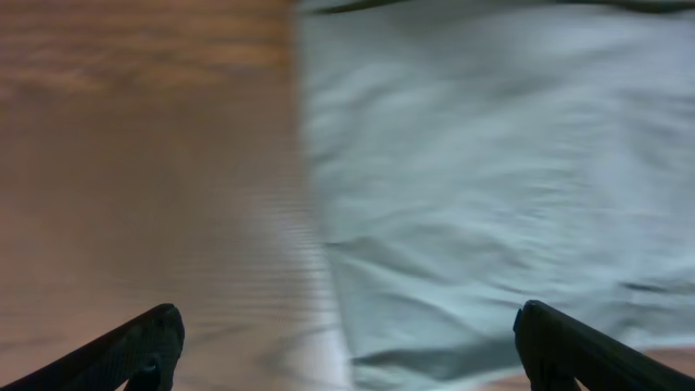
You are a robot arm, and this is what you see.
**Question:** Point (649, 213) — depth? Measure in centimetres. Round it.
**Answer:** Looks like 25 centimetres.

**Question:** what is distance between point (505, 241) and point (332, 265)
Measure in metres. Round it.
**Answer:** Just about 0.13 metres.

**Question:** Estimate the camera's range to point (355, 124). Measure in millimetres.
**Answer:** About 231 millimetres.

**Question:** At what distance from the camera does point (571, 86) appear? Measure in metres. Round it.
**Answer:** 0.22 metres.

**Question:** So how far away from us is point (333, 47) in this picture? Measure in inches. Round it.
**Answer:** Somewhere near 9 inches.

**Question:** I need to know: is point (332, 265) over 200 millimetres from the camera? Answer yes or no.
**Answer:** yes

